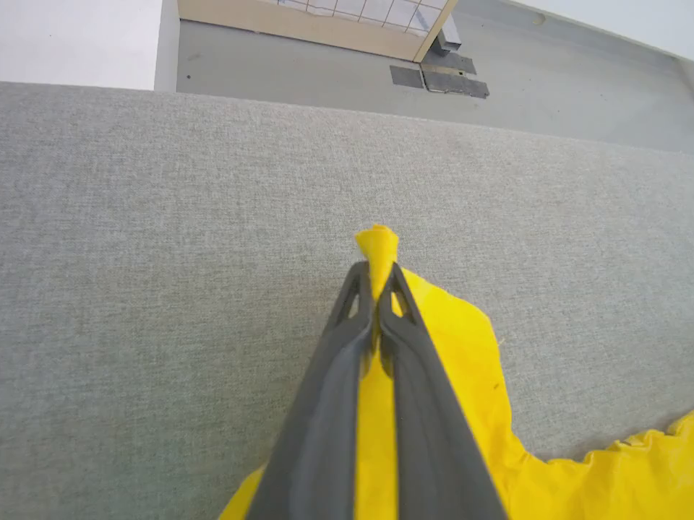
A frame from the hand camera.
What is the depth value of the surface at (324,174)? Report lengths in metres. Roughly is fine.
I'd say 0.19 m.
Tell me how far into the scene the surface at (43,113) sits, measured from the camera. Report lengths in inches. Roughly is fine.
I'd estimate 6 in.
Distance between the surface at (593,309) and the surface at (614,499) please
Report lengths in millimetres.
The distance is about 103 mm.
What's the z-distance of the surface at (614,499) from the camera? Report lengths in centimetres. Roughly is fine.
Somewhere near 17 cm.
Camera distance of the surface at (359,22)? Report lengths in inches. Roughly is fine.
The camera is 26 in from the surface at (359,22).
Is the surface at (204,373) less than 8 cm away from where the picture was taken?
no
